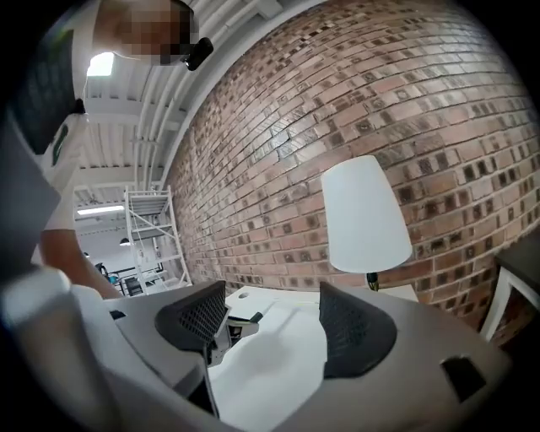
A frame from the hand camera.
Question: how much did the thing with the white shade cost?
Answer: can't tell from a photo

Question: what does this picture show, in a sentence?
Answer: it's a wide-angle view from a gripper over a white surface, with a lamp, a brick wall and a person off to the left.

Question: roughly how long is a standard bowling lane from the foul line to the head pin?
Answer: it's about 60 feet, or a little over 18 meters.

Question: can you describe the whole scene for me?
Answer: a gripper with dark textured pads reaches over a white surface, with a white-shaded lamp standing near a brick wall. on the left there's a person partly in view, and behind them a white metal scaffold or rack. the ceiling is white with pipes and bright lights.

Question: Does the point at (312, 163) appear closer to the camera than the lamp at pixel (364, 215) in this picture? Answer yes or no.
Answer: no

